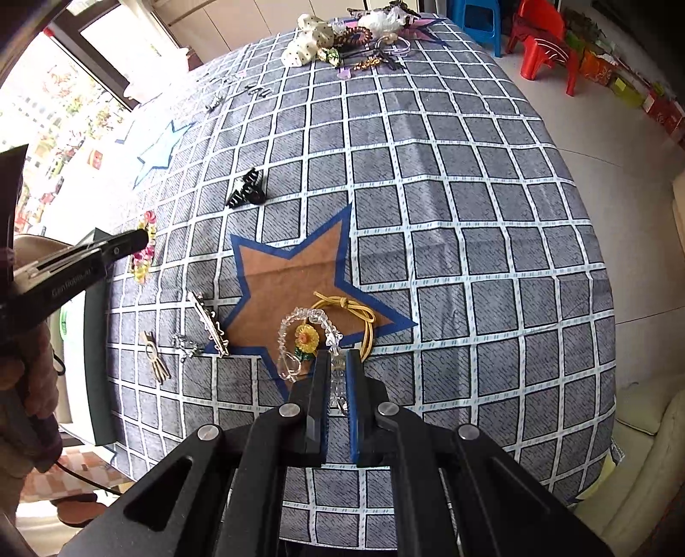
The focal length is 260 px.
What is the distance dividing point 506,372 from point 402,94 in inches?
11.07

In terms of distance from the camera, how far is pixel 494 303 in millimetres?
160

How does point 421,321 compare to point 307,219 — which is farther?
point 307,219

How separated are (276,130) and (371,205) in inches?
5.74

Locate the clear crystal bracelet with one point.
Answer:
(305, 315)

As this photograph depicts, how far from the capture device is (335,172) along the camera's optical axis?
0.209 metres

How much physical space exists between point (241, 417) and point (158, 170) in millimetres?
335

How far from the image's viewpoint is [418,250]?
7.03 inches

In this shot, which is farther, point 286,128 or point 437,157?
point 286,128

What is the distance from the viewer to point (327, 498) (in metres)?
0.155

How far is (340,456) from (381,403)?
115 millimetres

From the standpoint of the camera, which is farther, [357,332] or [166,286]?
[166,286]

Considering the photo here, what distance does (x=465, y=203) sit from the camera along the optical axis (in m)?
0.181

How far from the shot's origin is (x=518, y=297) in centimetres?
15.7

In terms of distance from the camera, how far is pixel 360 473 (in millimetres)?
155

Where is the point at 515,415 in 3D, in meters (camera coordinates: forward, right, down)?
(0.140, 0.127, 0.087)

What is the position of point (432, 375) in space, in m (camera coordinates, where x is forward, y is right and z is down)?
(0.161, 0.064, 0.056)

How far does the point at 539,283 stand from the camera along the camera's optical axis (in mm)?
154
